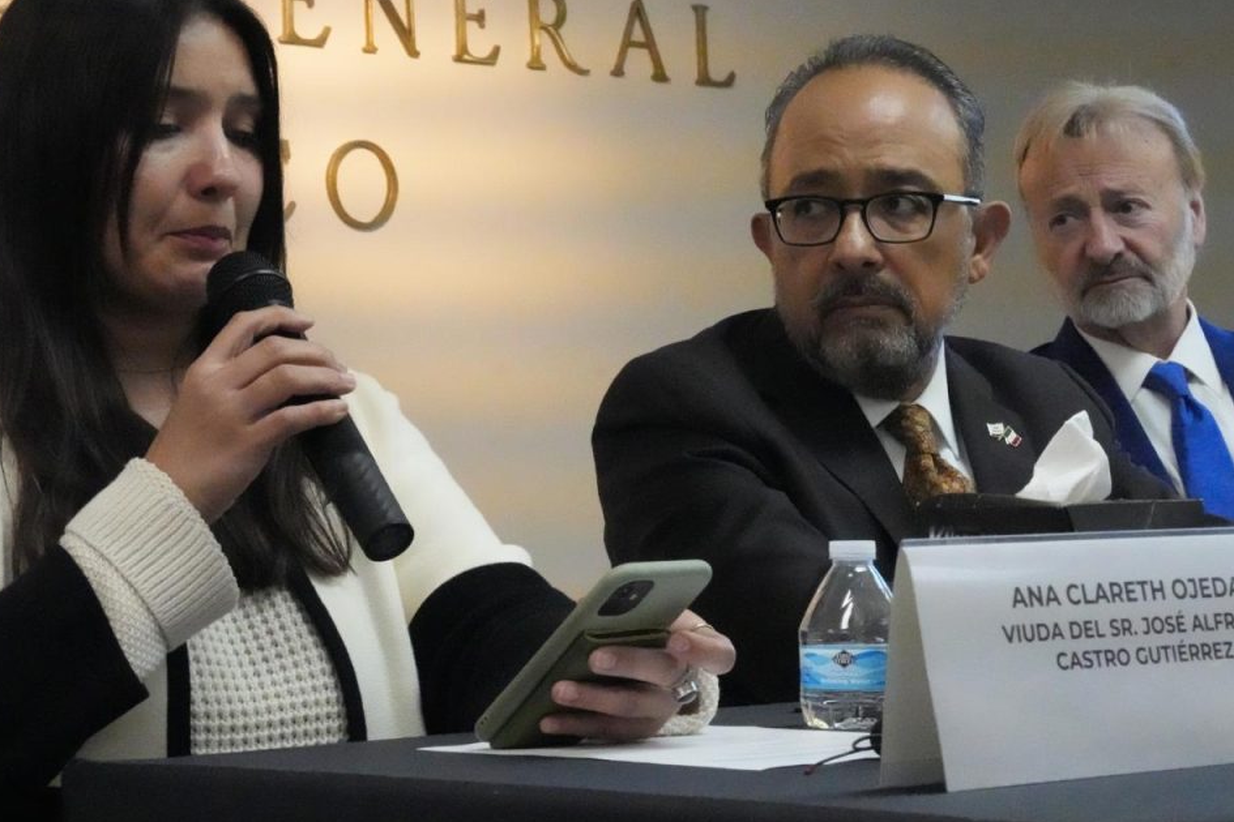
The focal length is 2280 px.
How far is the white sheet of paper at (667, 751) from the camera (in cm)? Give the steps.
Edges: (421, 748), (868, 748)
Physical size ≈ 27.1 cm
Size in the image = 868 − 421 = 447 px
Depth = focal length × physical size / size in the image = 2280 × 27.1 / 447 = 138.2 cm
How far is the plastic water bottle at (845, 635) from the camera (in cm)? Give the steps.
Edges: (851, 539), (837, 730)
Physical size ≈ 13.4 cm
Size in the image = √((851 − 837)² + (730 − 539)²) = 192 px
Depth = focal length × physical size / size in the image = 2280 × 13.4 / 192 = 159.1 cm
